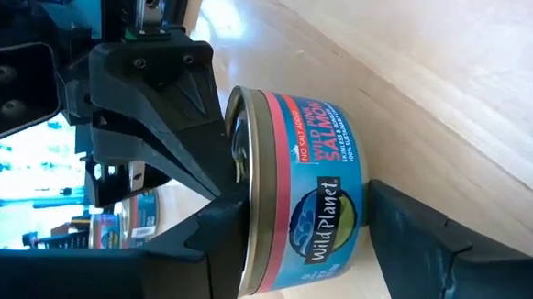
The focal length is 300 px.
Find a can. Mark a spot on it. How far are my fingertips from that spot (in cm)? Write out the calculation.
Where the fingertips would meet: at (313, 190), depth ~ 11.0 cm
Can: at (296, 150), depth ~ 9.5 cm
Forward = object depth - fingertip depth = 9.5 - 11.0 = -1.5 cm
Right of the fingertips ~ -0.7 cm
Down from the fingertips ~ -1.5 cm
Straight-line distance = sqrt(forward**2 + right**2 + down**2) = sqrt((-1.5)**2 + (-0.7)**2 + (-1.5)**2) = 2.2 cm
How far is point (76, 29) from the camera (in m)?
0.14
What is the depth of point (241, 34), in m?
0.24
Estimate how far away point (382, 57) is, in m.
0.13
